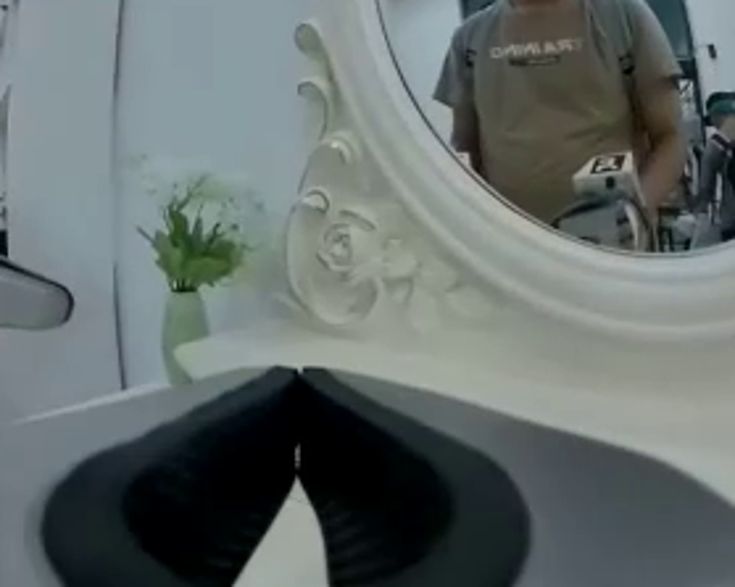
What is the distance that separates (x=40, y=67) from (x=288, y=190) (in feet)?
2.337

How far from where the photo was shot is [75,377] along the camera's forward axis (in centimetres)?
83.8

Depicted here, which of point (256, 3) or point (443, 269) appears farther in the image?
point (256, 3)

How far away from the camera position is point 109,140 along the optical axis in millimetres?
772

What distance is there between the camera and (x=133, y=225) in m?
0.773

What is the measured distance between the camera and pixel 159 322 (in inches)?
30.26

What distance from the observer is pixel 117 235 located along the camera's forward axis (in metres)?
0.834

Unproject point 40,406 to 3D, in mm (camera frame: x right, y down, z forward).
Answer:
(-741, 320, 780)

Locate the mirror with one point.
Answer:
(628,1)

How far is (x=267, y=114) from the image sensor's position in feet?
1.548

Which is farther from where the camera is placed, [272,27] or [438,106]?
[272,27]

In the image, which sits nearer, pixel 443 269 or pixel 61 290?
pixel 61 290

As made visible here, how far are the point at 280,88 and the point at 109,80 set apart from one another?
0.626 m

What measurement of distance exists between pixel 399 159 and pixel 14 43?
899 millimetres

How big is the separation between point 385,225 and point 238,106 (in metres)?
0.323

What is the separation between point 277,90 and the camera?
453mm

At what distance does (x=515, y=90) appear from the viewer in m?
0.301

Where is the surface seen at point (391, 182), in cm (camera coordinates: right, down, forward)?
(2.2, -9.3, 33.2)
